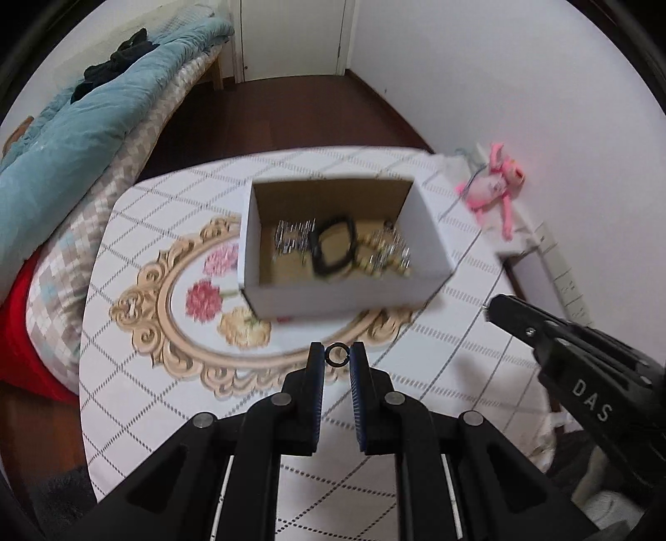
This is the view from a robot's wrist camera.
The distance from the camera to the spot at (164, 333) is 21.7 cm.
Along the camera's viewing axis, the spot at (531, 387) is 22.4 cm out.
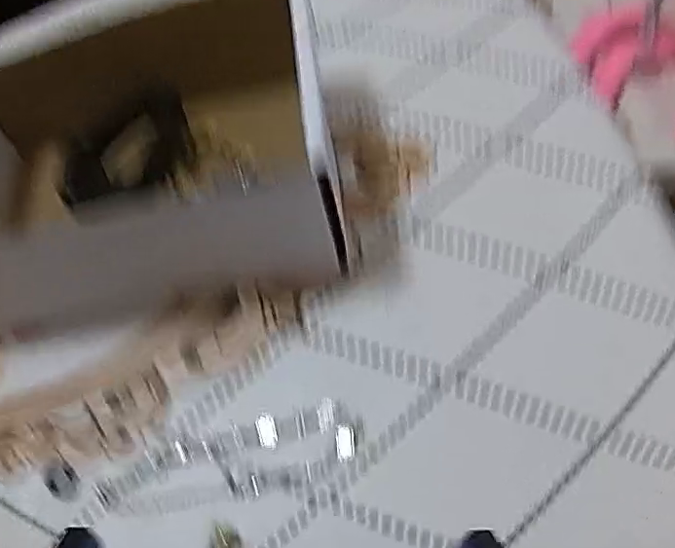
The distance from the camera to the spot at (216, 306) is 24.2 cm.
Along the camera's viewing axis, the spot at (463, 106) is 27.6 cm out.
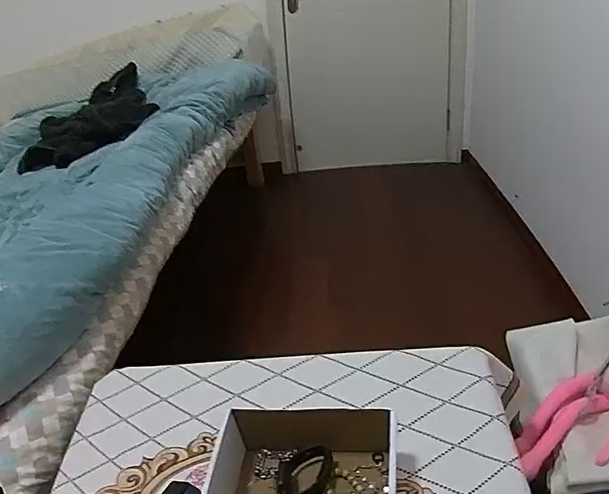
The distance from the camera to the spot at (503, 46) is 168.8 cm.
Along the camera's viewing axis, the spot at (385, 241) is 179.8 cm out.
